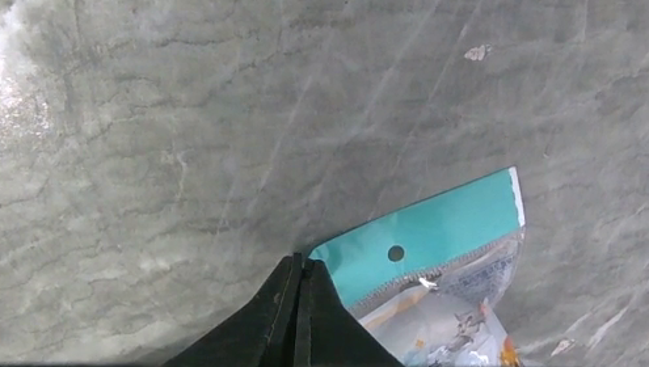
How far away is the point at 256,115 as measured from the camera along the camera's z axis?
0.423 ft

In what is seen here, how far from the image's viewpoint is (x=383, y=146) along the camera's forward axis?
143mm

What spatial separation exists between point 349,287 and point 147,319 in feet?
0.185

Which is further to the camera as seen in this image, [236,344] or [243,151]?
[243,151]

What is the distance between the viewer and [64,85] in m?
0.114

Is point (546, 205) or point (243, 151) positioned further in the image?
point (546, 205)

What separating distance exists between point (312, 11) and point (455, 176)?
62 millimetres

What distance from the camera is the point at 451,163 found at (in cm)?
15.1

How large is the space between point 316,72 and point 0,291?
0.093m

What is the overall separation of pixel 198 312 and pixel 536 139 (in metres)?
0.104

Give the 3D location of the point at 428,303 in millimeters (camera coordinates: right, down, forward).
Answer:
(31, 36, 168)

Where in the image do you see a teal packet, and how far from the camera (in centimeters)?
[426, 239], 16.1 centimeters

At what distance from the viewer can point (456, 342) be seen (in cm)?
16.8

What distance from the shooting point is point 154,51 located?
0.115 metres

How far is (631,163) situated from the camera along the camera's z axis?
169 millimetres

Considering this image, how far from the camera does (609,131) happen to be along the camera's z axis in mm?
160

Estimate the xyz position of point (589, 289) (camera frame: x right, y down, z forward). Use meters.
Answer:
(0.093, 0.037, 0.199)

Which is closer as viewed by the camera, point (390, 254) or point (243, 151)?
point (243, 151)
